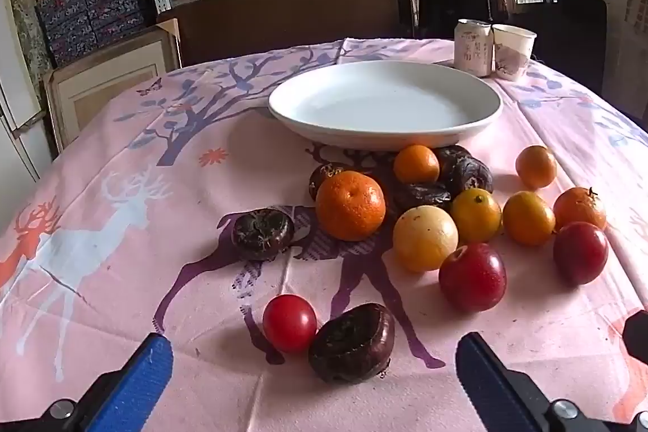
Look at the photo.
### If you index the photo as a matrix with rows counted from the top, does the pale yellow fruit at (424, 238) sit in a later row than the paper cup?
Yes

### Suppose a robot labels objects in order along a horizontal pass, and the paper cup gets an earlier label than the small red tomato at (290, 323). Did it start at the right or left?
Right

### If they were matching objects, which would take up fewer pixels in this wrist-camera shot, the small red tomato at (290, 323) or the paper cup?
The paper cup

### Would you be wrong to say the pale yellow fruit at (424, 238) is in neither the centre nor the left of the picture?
No

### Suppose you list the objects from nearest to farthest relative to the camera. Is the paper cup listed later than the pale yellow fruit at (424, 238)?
Yes

